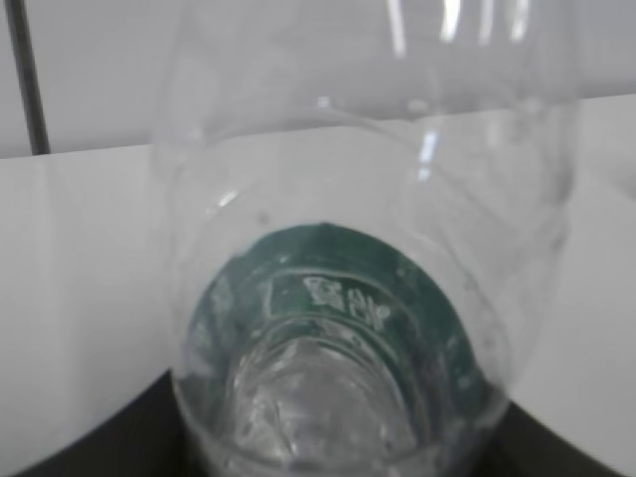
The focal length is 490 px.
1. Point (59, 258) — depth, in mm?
195
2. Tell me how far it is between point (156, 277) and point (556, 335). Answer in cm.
16.8
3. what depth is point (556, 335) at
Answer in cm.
20.8
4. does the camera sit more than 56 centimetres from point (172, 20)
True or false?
False.
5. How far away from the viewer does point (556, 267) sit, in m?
0.249
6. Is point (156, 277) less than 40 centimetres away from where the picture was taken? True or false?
True.
